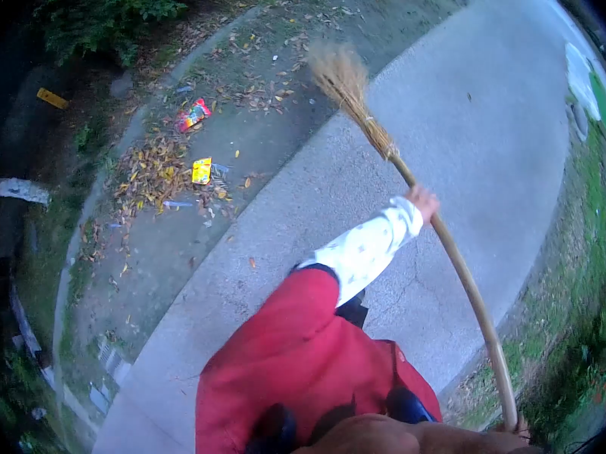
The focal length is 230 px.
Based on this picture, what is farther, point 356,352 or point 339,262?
point 339,262

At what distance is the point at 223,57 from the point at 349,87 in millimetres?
1120

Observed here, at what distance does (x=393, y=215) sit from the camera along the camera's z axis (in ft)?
1.390

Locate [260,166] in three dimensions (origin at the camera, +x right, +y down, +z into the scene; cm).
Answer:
(-25.9, -36.6, 136.4)

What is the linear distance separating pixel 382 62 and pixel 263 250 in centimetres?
157.5

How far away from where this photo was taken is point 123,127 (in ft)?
4.212

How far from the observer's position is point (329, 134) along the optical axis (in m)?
1.322

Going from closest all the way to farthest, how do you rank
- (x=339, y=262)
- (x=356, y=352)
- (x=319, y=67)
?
1. (x=356, y=352)
2. (x=339, y=262)
3. (x=319, y=67)

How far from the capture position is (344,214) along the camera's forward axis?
50.82 inches

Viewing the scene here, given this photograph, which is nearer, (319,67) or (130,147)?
(319,67)

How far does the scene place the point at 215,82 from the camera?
4.334 ft

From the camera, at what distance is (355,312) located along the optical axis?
4.278 ft

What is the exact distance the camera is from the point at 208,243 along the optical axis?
1.366 meters

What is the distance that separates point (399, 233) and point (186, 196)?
1.324 meters

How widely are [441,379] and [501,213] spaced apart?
1344 millimetres

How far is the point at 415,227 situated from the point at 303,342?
0.321 meters

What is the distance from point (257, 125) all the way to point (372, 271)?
125.3 cm

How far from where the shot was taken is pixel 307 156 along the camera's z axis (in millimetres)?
1339

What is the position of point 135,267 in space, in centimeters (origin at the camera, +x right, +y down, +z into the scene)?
(-127.6, 30.6, 142.7)

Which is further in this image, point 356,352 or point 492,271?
point 492,271

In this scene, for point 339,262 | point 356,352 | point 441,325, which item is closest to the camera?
point 356,352

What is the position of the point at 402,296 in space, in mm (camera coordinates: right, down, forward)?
(612, 426, 1293)

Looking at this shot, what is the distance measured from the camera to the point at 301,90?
1.324 metres
